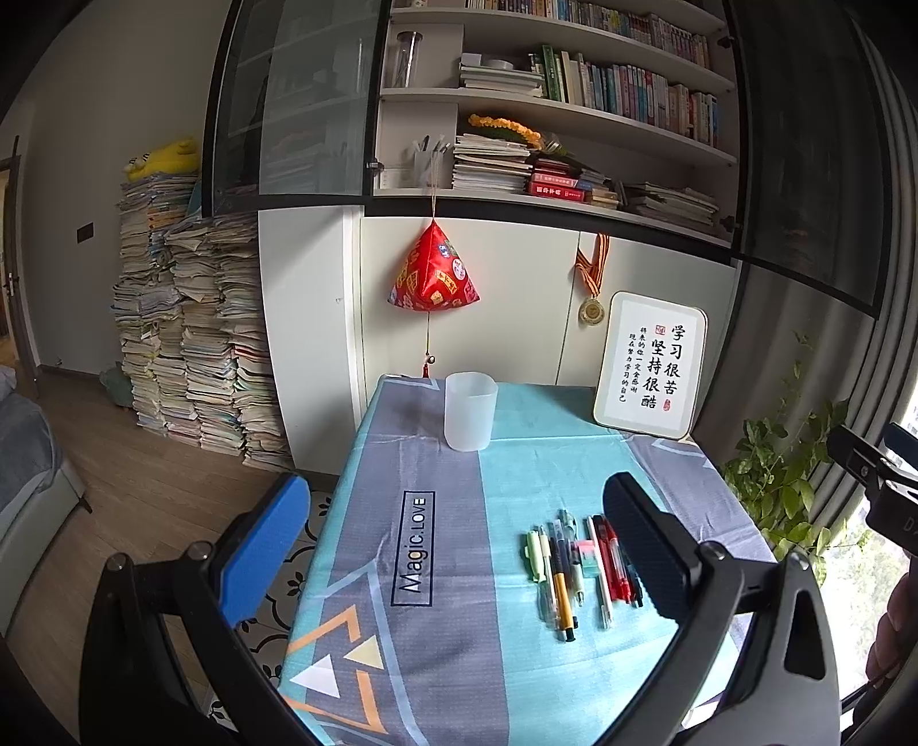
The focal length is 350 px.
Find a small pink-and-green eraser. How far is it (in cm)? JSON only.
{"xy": [588, 554], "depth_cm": 33.0}
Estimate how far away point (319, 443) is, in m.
0.971
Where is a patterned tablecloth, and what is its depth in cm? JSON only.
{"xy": [459, 574], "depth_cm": 31.6}
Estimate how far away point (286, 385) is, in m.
0.884
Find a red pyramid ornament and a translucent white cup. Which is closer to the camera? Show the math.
Red pyramid ornament: at (434, 270), depth ≈ 67.7 cm
Translucent white cup: at (469, 411), depth ≈ 47.3 cm
Compare the depths: 47.3 < 67.7
Answer: translucent white cup
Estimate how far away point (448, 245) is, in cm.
72.3
